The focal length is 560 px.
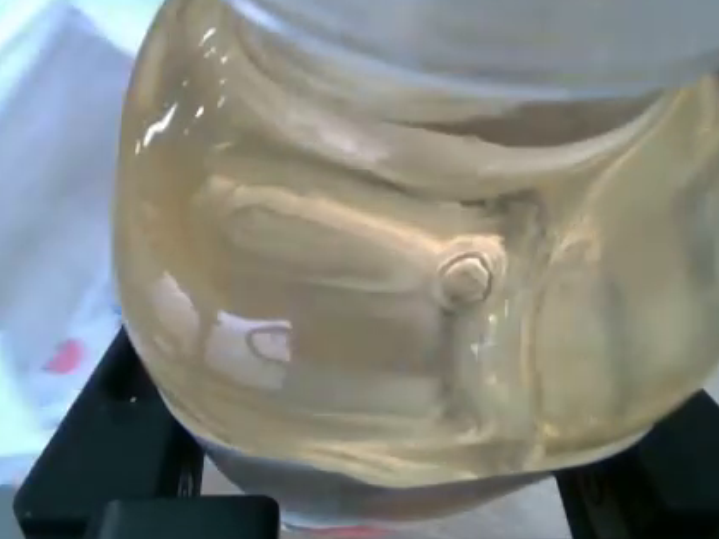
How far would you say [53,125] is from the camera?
39.6 cm

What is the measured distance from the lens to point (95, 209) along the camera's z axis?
40.4cm

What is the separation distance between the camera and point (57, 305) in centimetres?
37.7

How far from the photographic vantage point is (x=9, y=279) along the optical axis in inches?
15.27

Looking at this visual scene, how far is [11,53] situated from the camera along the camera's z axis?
33.4cm

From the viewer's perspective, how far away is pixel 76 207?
407mm

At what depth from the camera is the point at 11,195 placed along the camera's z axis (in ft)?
1.324
